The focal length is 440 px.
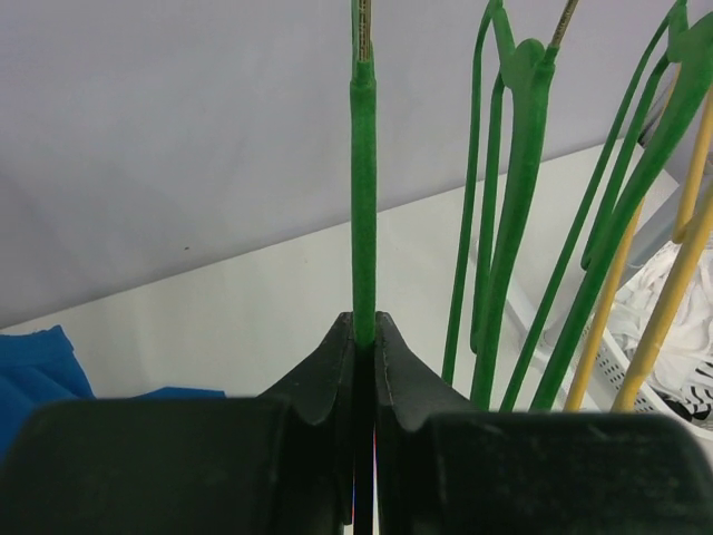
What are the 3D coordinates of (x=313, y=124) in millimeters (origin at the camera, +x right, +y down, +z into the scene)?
(-59, -173, 524)

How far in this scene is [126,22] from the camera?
0.364m

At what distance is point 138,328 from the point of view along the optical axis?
1.981ft

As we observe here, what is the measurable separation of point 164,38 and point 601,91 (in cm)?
64.3

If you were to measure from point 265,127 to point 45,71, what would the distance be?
0.209 meters

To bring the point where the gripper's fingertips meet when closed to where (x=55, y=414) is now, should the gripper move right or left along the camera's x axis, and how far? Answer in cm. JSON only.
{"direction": "left", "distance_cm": 2.5}

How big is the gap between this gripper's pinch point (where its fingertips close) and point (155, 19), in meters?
0.366

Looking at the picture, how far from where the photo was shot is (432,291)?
0.645 m

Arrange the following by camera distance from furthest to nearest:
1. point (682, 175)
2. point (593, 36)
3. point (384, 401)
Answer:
1. point (682, 175)
2. point (593, 36)
3. point (384, 401)

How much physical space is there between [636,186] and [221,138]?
1.422 ft

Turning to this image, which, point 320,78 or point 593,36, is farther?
point 593,36

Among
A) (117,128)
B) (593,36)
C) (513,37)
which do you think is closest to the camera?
(117,128)

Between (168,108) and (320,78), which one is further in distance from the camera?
(320,78)

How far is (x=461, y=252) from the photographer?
67.3cm

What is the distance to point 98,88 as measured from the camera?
1.310 ft

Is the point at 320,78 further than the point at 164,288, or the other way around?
the point at 164,288

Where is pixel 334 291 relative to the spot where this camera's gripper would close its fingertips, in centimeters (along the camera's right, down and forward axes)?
(-4.1, 1.5, 49.3)

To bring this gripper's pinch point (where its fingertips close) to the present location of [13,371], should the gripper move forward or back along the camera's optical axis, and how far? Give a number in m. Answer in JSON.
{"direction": "forward", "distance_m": 0.147}

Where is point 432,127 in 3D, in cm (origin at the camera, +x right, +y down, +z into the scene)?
(9.9, -19.6, 60.7)

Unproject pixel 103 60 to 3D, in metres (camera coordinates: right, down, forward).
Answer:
(-0.229, -0.184, 0.381)

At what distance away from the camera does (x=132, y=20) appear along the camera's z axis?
0.363m

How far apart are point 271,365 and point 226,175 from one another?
9.94 inches

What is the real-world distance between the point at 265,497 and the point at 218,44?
0.457m

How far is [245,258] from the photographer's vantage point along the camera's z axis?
66.7 cm

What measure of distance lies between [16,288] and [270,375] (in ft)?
1.143

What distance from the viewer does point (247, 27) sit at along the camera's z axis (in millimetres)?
403

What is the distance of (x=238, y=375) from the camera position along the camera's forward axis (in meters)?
0.574
